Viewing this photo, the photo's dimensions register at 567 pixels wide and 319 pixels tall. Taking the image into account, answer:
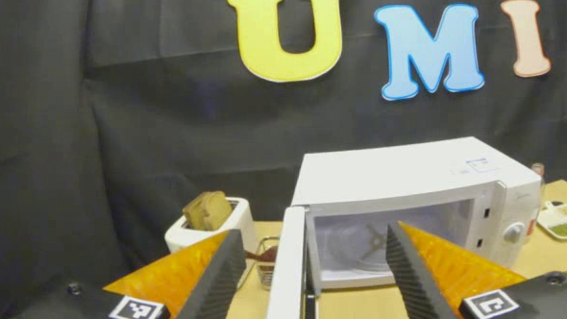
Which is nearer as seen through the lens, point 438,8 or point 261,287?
point 261,287

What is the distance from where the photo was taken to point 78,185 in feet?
2.580

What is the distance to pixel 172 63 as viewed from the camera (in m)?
0.819

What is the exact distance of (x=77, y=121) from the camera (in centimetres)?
77.6

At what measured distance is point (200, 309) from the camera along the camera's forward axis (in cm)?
9.2

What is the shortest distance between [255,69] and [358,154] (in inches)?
15.72

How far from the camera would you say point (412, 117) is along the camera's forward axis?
87.3 centimetres

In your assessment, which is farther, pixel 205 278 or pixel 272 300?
pixel 272 300

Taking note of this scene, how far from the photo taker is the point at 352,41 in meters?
0.813

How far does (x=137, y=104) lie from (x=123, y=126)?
96 mm

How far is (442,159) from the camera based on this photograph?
581 millimetres

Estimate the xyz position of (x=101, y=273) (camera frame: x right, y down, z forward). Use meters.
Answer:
(-0.611, 0.478, 0.847)

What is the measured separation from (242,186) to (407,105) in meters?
0.575

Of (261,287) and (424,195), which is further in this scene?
(261,287)

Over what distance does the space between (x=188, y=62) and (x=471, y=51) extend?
89.1cm

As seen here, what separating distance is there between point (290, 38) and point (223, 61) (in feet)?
0.688

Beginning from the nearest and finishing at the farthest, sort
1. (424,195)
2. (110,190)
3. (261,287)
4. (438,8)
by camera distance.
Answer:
(424,195) → (261,287) → (438,8) → (110,190)

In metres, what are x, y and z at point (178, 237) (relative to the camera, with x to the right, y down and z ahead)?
(-0.206, 0.184, 0.571)

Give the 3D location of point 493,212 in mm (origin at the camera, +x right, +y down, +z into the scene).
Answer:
(364, 131, 452)

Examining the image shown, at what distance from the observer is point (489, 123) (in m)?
0.858

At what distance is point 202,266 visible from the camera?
0.397ft

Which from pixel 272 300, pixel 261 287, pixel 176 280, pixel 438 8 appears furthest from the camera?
pixel 438 8

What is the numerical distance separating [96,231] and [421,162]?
0.964 meters
